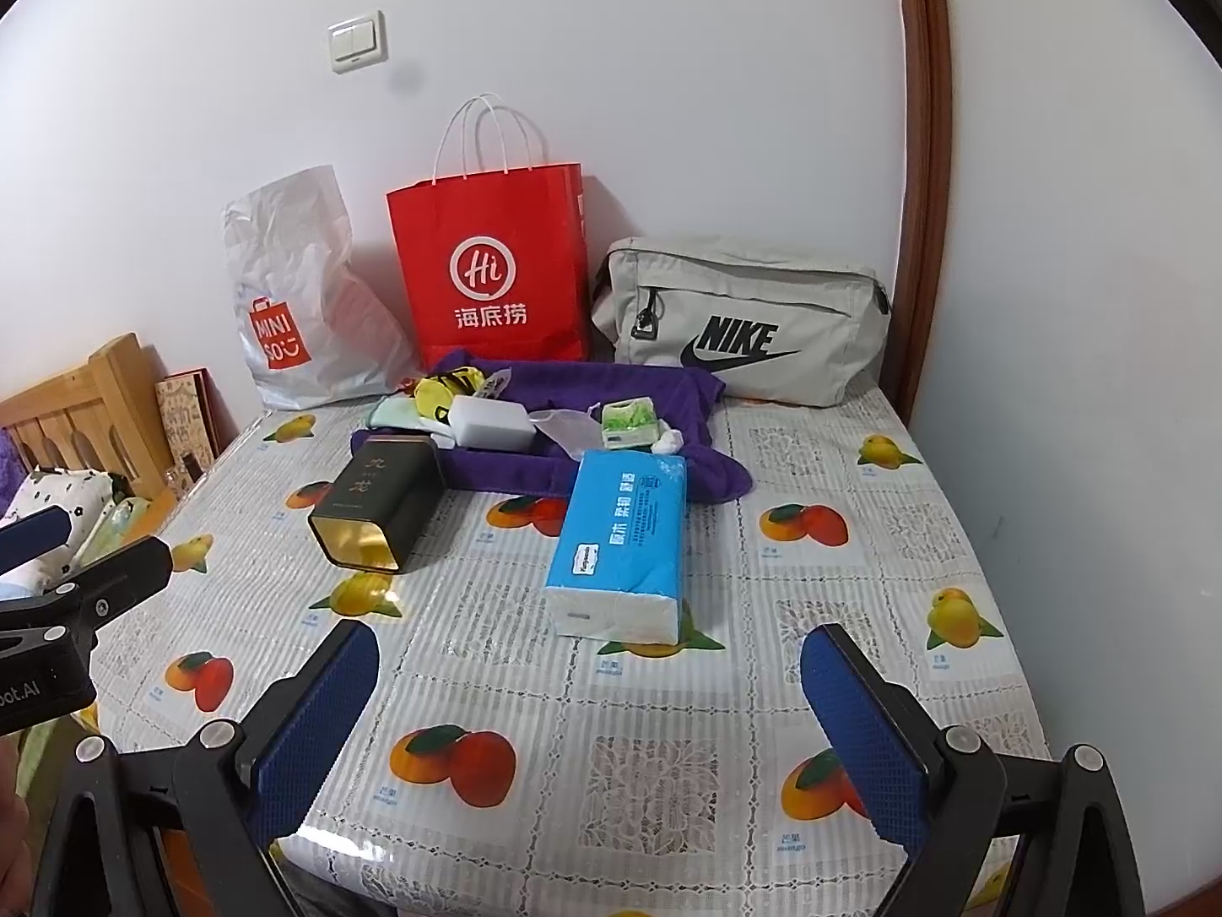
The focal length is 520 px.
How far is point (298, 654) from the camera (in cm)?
35.0
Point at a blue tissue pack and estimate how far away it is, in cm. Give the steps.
Position in the image: (614, 581)
Edge pixels: (558, 542), (682, 549)
Apparent size = sqrt((682 - 558)^2 + (549 - 542)^2) = 124 px
Real size ≈ 8.6 cm
Depth = focal length * real size / apparent size = 520 * 8.6 / 124 = 36.1 cm
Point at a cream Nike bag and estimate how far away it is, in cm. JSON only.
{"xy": [779, 325], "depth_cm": 56.3}
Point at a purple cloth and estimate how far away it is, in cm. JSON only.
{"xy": [685, 394], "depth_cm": 57.0}
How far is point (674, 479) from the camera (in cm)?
40.8
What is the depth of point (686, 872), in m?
0.22
